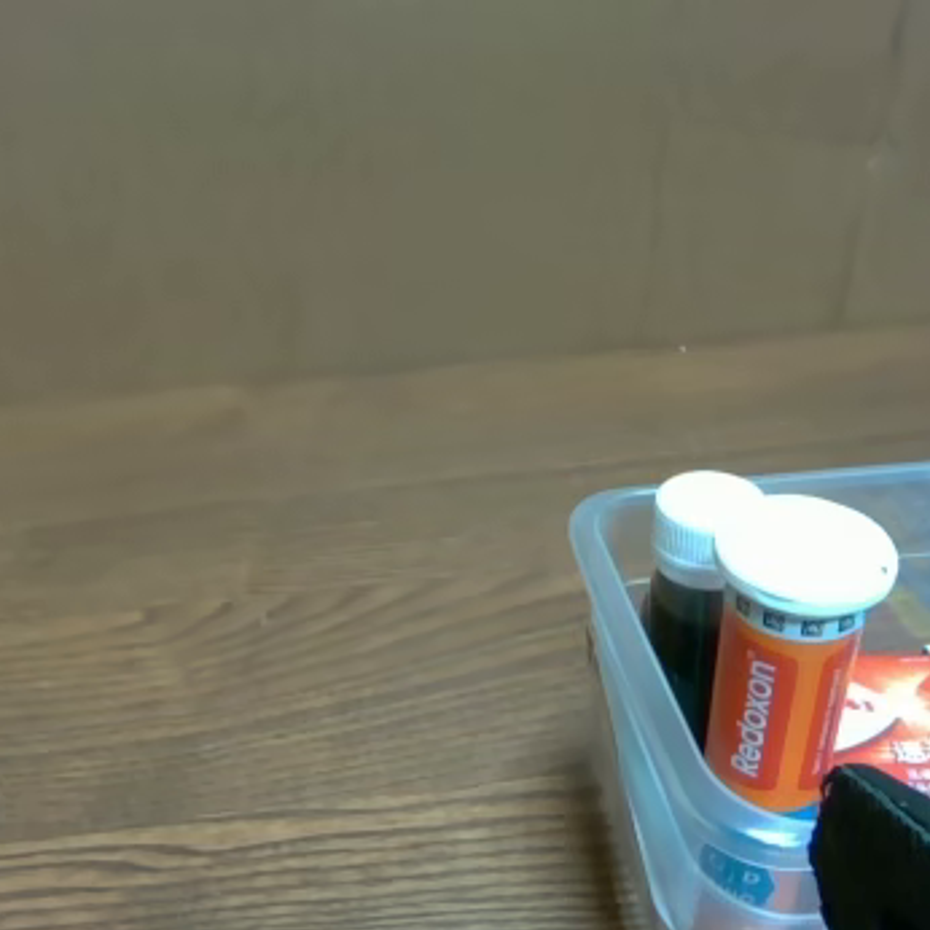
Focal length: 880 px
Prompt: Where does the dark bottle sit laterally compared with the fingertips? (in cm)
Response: right: 8.4

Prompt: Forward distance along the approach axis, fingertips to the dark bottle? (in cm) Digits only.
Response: 14.0

